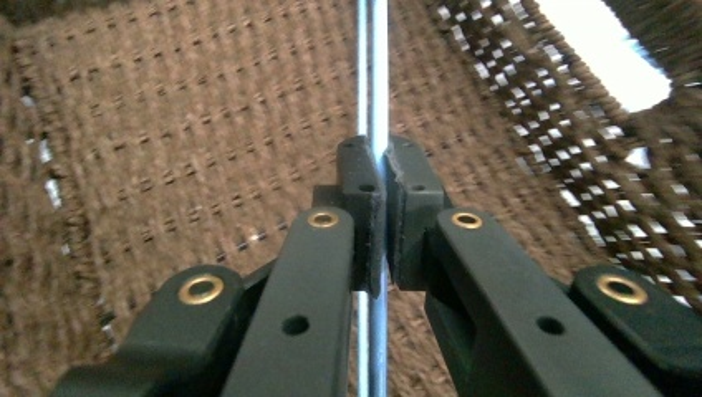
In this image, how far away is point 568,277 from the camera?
20.4 centimetres

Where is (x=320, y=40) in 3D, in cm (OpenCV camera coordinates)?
(-2.0, -10.1, 22.9)

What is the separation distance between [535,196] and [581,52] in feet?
0.269

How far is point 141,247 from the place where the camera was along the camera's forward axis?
17.1cm

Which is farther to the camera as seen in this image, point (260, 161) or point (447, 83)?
point (447, 83)

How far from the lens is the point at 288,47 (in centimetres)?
22.4

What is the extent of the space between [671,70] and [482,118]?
0.311 feet

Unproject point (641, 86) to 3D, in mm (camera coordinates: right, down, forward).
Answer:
(132, -51, 161)

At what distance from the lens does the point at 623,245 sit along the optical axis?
7.68 inches

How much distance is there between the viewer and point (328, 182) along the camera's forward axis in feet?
0.651

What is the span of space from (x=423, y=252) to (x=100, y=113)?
190mm

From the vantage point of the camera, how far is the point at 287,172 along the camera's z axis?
0.196 m

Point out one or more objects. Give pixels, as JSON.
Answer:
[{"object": "thin blue wire", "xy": [378, 81]}]

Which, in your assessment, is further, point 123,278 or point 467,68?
point 467,68

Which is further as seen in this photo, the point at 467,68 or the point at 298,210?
the point at 467,68

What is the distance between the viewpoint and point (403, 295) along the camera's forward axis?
185 millimetres

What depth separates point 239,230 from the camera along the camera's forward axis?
0.595 feet
